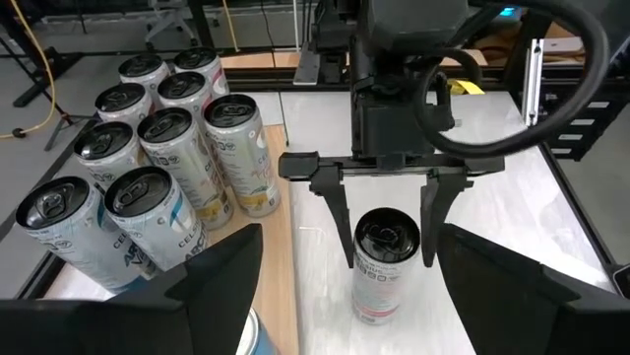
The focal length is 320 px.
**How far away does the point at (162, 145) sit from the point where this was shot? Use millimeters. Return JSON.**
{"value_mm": 297}

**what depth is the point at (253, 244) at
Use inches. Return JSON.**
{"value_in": 3.7}

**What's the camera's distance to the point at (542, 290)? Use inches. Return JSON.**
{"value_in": 2.5}

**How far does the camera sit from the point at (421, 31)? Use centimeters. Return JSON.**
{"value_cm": 18.4}

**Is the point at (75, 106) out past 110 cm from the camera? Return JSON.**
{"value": true}

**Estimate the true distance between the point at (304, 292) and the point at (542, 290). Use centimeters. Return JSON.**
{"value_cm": 36.0}

